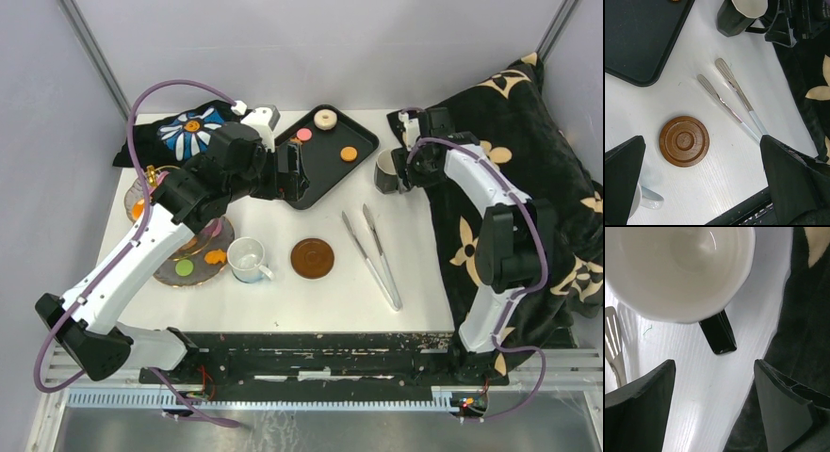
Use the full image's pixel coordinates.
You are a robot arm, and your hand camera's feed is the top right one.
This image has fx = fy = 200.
> Give me the side offset to the brown saucer at (684,141), measured from the fingertips. (in inches)
1.6 inches to the left
> How far is the brown saucer at (684,141) in front of your fingers, counting only the gripper's forward direction in inches?
5.9 inches
